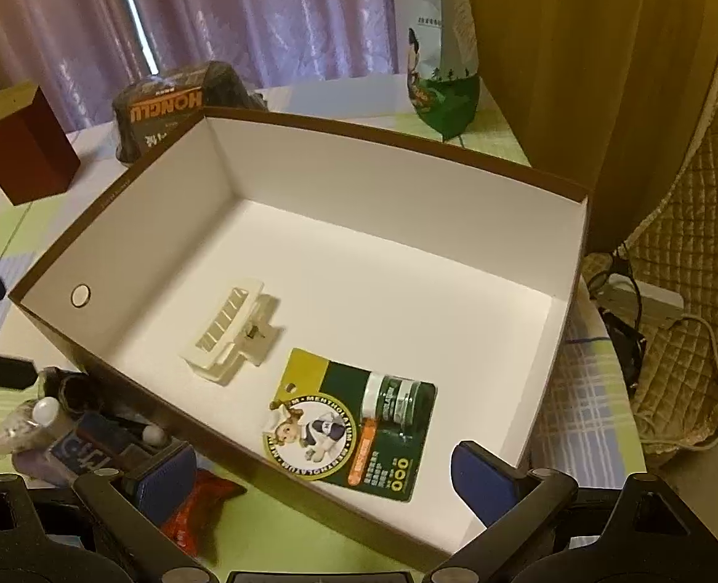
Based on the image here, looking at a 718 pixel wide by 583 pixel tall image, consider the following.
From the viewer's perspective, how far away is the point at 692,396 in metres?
0.620

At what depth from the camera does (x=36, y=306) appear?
0.944ft

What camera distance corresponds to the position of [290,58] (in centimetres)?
141.1

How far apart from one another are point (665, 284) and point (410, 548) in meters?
0.791

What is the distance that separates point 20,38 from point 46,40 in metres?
0.113

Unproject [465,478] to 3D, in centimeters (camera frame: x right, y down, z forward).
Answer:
(3.0, 5.0, 11.7)

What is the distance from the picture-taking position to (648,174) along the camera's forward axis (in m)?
0.792

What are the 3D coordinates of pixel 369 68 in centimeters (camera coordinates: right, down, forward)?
(4.7, -75.5, 143.3)

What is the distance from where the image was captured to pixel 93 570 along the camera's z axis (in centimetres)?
4.8

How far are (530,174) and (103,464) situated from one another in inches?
13.90

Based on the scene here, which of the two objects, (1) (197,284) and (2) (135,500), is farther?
(1) (197,284)

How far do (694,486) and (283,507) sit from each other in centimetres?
89.3

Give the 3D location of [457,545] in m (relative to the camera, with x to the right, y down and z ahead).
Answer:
(0.065, 0.157, 0.254)

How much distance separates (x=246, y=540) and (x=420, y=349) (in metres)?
0.189

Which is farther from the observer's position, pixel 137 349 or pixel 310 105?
pixel 310 105

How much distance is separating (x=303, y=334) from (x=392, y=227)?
0.124 metres

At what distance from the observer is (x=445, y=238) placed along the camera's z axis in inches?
15.10

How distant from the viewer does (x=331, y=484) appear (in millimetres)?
285

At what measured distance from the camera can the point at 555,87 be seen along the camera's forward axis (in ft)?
2.156

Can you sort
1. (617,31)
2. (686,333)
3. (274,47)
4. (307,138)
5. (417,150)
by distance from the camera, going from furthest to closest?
(274,47)
(686,333)
(617,31)
(307,138)
(417,150)

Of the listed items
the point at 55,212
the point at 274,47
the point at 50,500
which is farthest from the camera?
the point at 274,47

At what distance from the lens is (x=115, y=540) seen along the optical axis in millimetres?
59

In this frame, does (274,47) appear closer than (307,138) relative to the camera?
No
